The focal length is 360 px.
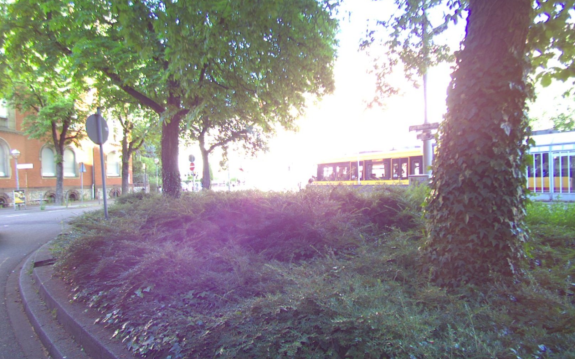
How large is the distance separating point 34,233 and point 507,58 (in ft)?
43.3

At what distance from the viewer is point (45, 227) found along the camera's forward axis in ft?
41.8

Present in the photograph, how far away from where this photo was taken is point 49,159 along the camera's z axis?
90.3 ft

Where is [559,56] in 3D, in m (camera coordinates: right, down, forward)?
(2.50, -1.10, 3.47)

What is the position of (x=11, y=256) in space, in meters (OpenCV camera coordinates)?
(-6.05, 1.64, 7.39)

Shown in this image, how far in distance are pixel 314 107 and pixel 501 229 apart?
782 cm

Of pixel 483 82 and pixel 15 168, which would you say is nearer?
pixel 483 82

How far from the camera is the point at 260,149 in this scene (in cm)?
2207

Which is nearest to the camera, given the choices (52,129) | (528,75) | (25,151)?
(528,75)

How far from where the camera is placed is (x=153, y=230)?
205 inches

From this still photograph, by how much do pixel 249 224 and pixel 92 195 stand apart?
31.0 m

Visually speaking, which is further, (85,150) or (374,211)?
(85,150)

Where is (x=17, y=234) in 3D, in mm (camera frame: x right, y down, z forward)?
(-8552, 1714, 10683)

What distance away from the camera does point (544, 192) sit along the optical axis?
3.39m

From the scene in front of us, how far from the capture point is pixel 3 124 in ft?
77.0

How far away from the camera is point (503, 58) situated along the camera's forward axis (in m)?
3.18

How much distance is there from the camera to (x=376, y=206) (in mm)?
6351

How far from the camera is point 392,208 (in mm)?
6560

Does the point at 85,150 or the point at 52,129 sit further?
the point at 85,150

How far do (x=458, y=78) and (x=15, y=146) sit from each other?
29.7m

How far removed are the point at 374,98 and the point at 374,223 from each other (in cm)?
398

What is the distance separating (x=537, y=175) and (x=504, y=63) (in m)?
0.96

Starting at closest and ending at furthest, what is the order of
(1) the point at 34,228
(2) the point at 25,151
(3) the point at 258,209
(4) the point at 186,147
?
(3) the point at 258,209 → (1) the point at 34,228 → (4) the point at 186,147 → (2) the point at 25,151
